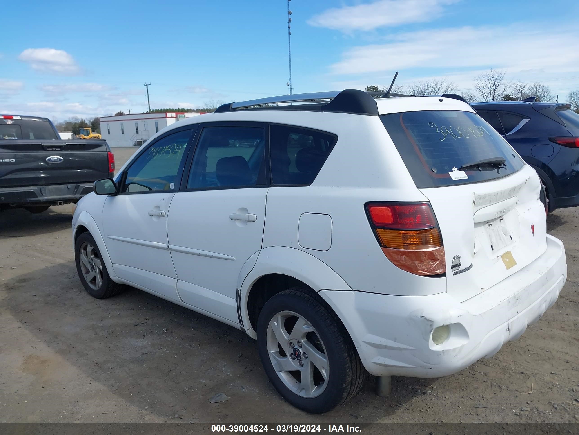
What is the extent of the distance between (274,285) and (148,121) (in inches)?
2261

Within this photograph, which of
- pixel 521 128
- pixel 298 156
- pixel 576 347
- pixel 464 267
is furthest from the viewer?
pixel 521 128

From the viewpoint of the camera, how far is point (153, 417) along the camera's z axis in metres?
2.83

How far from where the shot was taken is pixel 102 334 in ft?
13.3

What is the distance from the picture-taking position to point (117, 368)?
11.3ft

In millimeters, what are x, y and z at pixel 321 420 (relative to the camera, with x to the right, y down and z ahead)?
(188, 1192, 2713)

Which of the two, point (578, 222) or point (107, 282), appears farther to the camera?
point (578, 222)

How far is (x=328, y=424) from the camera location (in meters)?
2.68

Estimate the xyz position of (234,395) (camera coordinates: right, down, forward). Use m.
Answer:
(-0.36, 1.16, 3.03)

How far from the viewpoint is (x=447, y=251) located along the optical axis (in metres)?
2.30

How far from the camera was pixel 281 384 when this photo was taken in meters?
2.91

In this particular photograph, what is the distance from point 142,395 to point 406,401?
1714mm

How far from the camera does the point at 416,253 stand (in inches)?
89.0

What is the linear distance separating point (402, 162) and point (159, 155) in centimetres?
237

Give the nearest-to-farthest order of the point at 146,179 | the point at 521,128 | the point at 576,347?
the point at 576,347, the point at 146,179, the point at 521,128

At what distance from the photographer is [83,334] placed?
13.4ft

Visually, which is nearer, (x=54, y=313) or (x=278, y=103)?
(x=278, y=103)

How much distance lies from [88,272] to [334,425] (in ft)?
11.3

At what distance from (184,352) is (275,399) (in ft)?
3.38

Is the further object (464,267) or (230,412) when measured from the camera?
(230,412)

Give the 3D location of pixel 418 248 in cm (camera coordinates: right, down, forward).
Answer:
(63, 15, 227)

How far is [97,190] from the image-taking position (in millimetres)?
4336

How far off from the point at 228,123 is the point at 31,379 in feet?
7.69
